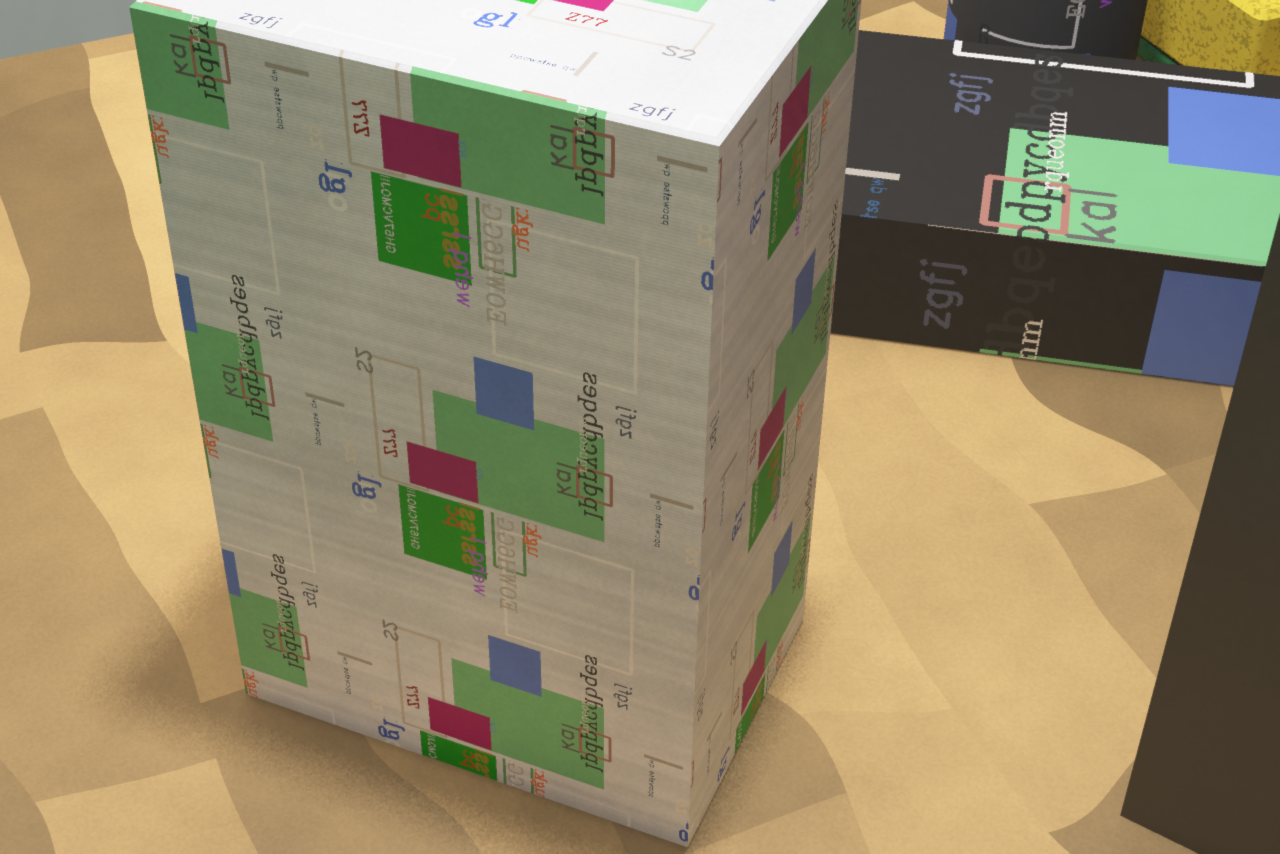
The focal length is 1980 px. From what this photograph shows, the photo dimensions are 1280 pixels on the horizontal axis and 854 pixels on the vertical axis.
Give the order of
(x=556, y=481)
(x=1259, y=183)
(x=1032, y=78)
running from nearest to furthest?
(x=556, y=481)
(x=1259, y=183)
(x=1032, y=78)

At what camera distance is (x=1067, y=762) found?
385 millimetres

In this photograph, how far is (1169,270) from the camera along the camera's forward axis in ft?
1.502

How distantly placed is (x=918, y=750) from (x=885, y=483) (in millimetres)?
79

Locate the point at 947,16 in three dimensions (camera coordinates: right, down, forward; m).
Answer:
(0.086, -0.114, 0.551)

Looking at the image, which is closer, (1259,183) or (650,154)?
(650,154)

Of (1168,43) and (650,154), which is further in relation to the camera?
(1168,43)

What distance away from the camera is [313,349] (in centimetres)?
32.6

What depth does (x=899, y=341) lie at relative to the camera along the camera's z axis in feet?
1.595

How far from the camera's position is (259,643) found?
383 millimetres

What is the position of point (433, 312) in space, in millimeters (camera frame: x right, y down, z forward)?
(-32, -18, 310)

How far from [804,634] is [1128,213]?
136mm

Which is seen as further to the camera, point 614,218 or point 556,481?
point 556,481

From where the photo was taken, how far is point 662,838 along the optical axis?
0.369 m

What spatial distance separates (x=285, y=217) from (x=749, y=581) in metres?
0.107

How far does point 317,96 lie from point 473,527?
0.082 m

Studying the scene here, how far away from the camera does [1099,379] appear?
1.565 ft

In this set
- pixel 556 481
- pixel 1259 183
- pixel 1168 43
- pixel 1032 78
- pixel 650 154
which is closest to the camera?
pixel 650 154

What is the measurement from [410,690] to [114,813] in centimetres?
6.0

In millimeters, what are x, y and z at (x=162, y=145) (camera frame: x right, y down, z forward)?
(-75, -44, 312)

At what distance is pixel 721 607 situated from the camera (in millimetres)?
342

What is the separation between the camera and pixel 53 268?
507 millimetres

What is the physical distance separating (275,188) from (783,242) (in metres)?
0.080
